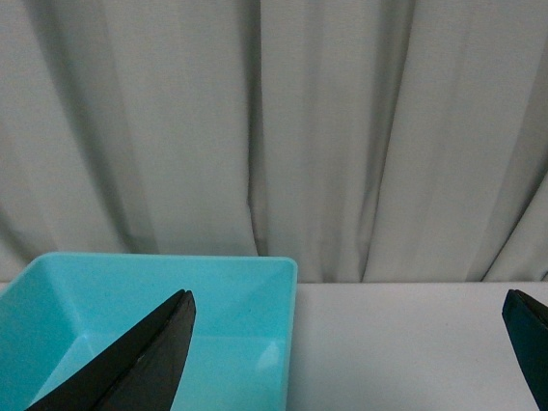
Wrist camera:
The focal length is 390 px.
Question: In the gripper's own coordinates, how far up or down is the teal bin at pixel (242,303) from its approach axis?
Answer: 0.198m down.

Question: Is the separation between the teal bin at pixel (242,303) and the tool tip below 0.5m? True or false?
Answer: True.

